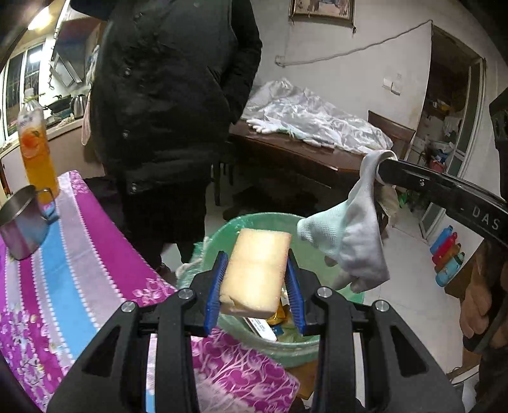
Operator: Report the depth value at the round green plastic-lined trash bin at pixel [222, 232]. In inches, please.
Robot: From where the picture was taken, the round green plastic-lined trash bin at pixel [222, 232] is about 12.0 inches away.
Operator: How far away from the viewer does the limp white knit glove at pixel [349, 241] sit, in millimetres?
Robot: From the lens, the limp white knit glove at pixel [349, 241] is about 158 millimetres away.
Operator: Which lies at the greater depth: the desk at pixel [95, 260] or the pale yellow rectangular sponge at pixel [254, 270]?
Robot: Of the desk at pixel [95, 260] and the pale yellow rectangular sponge at pixel [254, 270], the more distant from the viewpoint is the desk.
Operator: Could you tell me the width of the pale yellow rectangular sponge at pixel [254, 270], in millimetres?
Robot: Width-wise, the pale yellow rectangular sponge at pixel [254, 270] comes in at 31 millimetres.
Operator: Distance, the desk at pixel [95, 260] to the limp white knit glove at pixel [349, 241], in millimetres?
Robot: Taking depth into account, the desk at pixel [95, 260] and the limp white knit glove at pixel [349, 241] are 328 millimetres apart.
